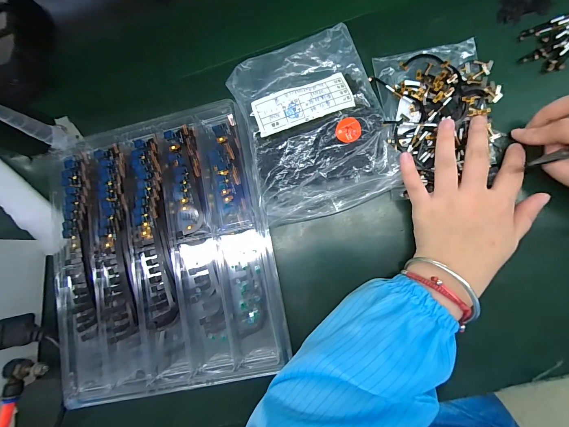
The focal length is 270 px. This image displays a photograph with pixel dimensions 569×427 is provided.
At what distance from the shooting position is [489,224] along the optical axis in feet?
0.693

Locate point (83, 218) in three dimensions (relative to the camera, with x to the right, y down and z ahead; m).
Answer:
(-0.212, 0.005, 0.281)

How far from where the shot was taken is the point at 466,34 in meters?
0.265

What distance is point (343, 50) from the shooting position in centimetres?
26.9

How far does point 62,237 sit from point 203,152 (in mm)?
176

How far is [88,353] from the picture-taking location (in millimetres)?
270

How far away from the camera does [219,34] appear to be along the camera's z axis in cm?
84.2

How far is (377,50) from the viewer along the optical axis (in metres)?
0.278

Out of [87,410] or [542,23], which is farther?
[87,410]

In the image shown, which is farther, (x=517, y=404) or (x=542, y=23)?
(x=517, y=404)

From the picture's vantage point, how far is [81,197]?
0.287 metres

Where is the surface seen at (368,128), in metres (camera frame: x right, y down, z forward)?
(0.084, -0.084, 0.264)

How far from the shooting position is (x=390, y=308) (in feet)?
0.687

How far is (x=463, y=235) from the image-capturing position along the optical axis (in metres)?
0.212

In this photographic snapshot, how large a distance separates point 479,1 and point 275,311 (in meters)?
0.368

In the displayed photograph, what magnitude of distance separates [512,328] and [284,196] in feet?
0.790

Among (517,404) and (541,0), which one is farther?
(517,404)

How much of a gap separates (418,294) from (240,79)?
0.872ft

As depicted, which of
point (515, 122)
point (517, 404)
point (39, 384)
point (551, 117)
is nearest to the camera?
point (551, 117)

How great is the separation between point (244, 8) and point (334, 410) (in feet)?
3.436

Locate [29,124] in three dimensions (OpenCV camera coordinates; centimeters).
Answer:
(-26.0, -9.1, 27.2)

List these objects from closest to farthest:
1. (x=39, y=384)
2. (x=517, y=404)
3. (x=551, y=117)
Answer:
1. (x=551, y=117)
2. (x=39, y=384)
3. (x=517, y=404)

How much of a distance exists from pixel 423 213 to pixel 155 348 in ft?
0.932
